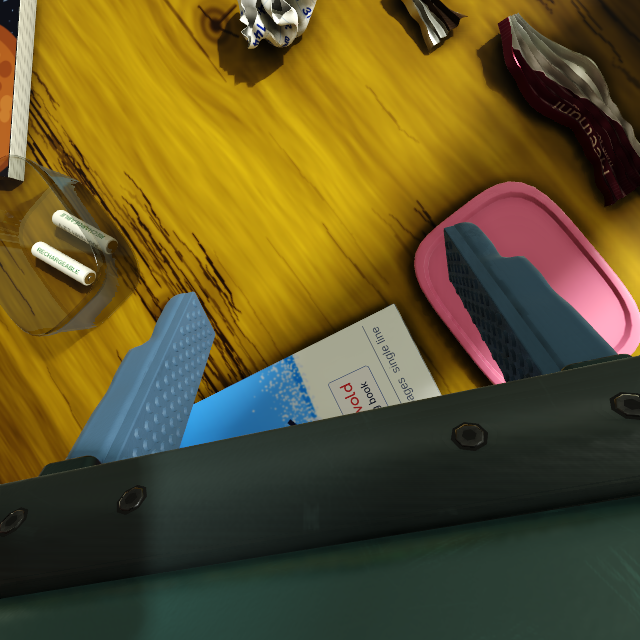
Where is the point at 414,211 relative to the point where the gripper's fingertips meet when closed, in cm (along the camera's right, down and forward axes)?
(5.0, -4.5, 7.4)

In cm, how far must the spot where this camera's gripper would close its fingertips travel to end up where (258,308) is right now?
10.5

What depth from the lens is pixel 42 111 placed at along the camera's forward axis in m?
0.280

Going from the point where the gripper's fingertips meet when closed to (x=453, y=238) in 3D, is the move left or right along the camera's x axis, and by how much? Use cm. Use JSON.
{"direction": "right", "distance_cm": 4.1}

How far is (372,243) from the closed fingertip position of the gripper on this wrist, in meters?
0.090

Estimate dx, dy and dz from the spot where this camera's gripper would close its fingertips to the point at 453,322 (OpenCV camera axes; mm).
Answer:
(67, 14, 63)

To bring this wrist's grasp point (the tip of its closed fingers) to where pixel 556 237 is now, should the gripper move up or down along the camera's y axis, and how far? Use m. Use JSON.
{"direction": "up", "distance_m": 0.027}

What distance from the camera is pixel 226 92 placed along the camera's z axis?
9.79 inches

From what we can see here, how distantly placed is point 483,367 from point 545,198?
8.6cm

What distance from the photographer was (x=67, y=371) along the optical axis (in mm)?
285

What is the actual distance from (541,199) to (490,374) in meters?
0.087

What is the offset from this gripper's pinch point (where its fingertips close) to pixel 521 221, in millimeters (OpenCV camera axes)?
(97, -35, 55)

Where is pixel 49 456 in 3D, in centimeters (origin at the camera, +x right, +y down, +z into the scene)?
(-18.5, 9.3, 29.2)

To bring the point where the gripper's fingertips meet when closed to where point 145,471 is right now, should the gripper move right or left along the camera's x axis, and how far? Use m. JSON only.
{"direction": "left", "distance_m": 0.028}

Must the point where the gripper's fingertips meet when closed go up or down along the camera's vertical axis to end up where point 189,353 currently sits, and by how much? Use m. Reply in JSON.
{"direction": "down", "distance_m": 0.023}

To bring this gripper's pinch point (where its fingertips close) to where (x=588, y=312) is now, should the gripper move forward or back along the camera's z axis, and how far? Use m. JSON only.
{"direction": "forward", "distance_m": 0.050}

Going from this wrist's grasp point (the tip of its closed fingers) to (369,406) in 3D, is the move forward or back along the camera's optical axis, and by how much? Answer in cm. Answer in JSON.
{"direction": "forward", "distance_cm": 7.6}

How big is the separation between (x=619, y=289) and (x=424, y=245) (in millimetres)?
91

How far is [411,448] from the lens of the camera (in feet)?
0.193

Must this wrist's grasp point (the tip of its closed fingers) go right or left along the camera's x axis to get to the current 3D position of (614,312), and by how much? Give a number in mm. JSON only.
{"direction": "right", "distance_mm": 137}
